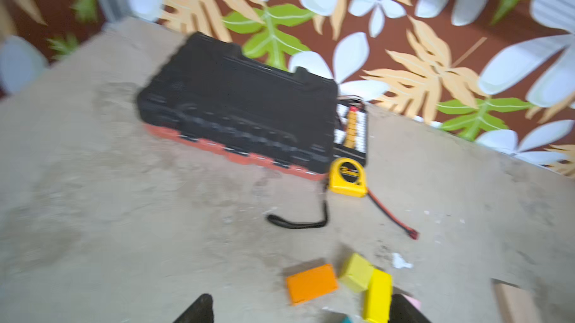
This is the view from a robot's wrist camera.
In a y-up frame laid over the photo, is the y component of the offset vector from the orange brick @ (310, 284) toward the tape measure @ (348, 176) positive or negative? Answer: positive
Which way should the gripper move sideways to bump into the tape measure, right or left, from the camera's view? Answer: right
